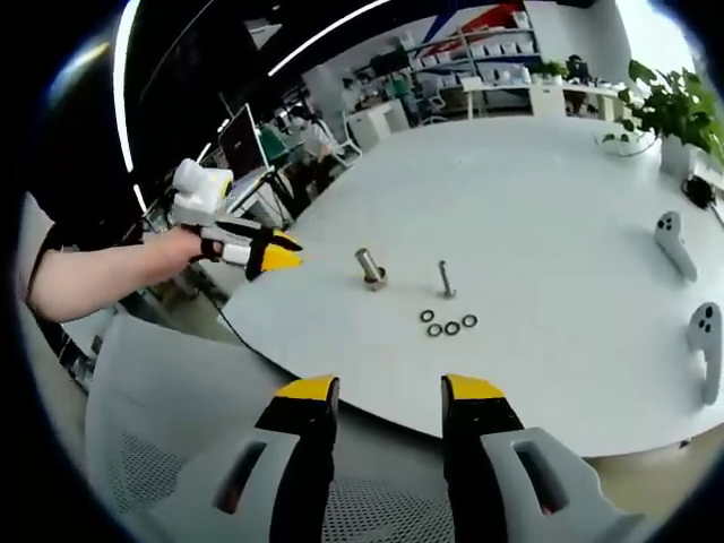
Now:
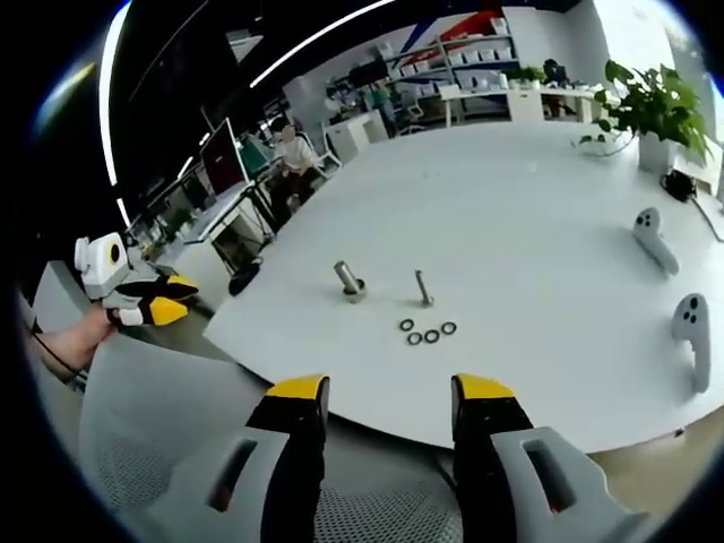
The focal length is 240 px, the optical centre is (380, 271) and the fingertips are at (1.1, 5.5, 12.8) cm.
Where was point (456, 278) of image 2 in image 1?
[477, 271]
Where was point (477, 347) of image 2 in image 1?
[496, 342]
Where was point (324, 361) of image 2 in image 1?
[340, 350]
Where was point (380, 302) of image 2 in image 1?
[401, 291]
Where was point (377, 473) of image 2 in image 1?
[391, 467]
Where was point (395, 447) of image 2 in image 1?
[410, 441]
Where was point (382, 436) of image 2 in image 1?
[400, 428]
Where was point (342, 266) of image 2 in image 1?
[363, 253]
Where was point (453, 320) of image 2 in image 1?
[474, 313]
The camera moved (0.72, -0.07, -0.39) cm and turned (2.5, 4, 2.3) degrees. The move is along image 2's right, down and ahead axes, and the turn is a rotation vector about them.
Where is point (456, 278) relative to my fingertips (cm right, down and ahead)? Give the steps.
Match in image 1: (477, 271)
Lens distortion: small
Corrected for the turn = (477, 271) rotated by (-2.5, -4, -2.3) degrees = (458, 278)
Disparity in x = 458 - 456 = 2 px, too small to triangulate
Depth by eye ≈ 32.8 cm
Right of the camera ≈ 10.7 cm
Down from the camera ≈ 1.0 cm
Offset = (right, down, depth) - fingertips = (10.7, 1.0, 32.8) - (1.1, 5.5, 12.8) = (9.6, -4.5, 20.0) cm
Between the fingers? no
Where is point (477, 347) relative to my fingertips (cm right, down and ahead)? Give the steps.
Match in image 1: (496, 342)
Lens distortion: too large to triangulate
Depth by eye ≈ 24.5 cm
Right of the camera ≈ 10.9 cm
Down from the camera ≈ 8.5 cm
Offset = (right, down, depth) - fingertips = (10.9, 8.5, 24.5) - (1.1, 5.5, 12.8) = (9.8, 3.0, 11.7) cm
Between the fingers? no
